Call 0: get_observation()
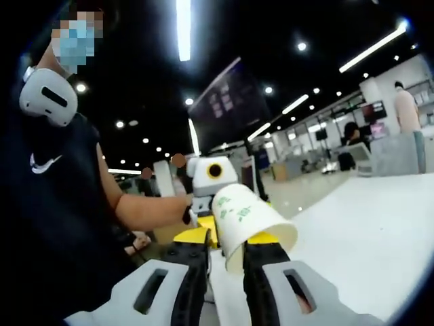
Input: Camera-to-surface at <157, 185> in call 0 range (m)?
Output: 6.28 meters
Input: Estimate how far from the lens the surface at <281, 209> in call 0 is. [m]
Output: 2.76 meters
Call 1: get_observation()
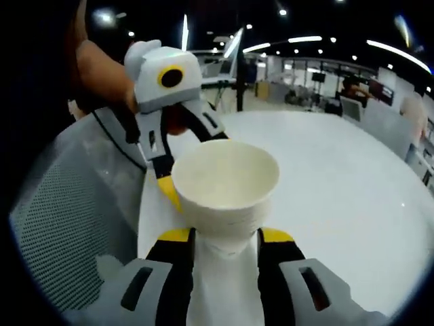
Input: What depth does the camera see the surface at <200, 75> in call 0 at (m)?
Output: 2.26 meters
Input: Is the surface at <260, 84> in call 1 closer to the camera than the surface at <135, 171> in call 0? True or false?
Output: True
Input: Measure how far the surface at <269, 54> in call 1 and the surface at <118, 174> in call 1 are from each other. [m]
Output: 6.34 meters
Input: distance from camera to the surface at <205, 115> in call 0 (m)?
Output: 0.86 meters
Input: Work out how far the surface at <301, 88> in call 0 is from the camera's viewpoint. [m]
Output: 3.38 meters
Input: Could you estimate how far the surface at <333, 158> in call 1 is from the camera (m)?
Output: 0.31 meters
